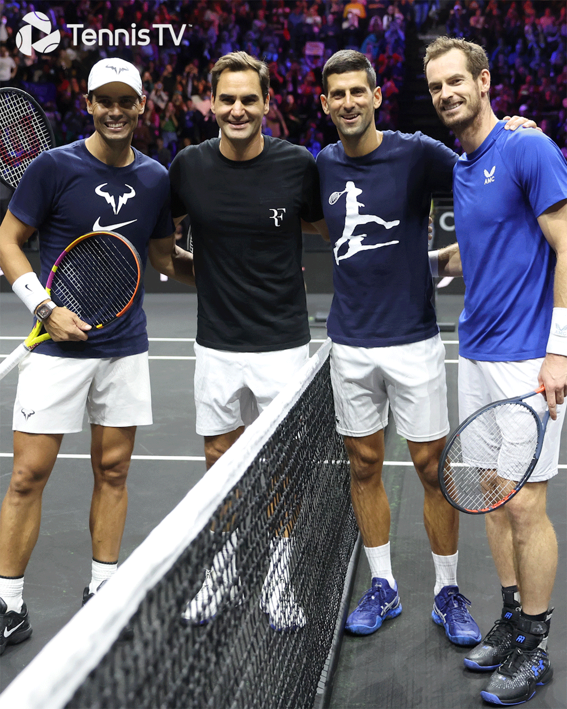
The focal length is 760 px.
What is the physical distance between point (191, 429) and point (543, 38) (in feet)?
36.7

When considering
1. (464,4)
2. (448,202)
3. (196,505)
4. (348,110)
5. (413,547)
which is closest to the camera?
(196,505)

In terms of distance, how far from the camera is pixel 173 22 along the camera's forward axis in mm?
13484

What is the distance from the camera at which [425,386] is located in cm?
275

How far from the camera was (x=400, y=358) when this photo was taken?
273cm

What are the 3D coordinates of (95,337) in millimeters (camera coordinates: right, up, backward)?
(-679, 61, -2766)

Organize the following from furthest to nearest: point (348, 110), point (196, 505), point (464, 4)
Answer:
point (464, 4) → point (348, 110) → point (196, 505)

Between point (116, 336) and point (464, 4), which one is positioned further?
point (464, 4)

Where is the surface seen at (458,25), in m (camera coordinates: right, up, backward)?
(3.03, 5.69, -13.25)

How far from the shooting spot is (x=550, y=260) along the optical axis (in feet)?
7.70

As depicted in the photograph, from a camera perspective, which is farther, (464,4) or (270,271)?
(464,4)

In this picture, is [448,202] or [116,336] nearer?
[116,336]

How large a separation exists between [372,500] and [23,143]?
7.35 feet

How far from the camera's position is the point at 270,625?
183cm

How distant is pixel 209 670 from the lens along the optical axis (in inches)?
52.1

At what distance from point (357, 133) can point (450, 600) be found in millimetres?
1694

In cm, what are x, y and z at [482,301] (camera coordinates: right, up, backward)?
(63, 17, -242)

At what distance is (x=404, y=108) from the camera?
13.5 metres

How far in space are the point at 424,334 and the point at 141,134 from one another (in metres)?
11.6

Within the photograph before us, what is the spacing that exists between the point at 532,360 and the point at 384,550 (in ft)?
3.25

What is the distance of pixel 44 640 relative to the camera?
2693 millimetres

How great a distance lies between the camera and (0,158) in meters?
3.38

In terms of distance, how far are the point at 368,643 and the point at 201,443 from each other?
2.43 m
